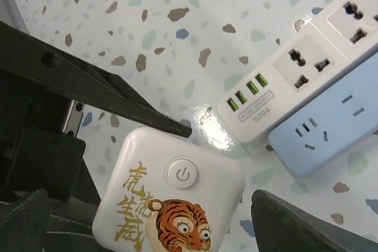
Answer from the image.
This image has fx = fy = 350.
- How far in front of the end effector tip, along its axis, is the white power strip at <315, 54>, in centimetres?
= 15.2
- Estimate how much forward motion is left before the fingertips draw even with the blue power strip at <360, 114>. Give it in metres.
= 0.104
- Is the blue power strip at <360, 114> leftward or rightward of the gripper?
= right
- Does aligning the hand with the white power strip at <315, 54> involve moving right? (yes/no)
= yes
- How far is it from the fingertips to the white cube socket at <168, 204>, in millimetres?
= 9
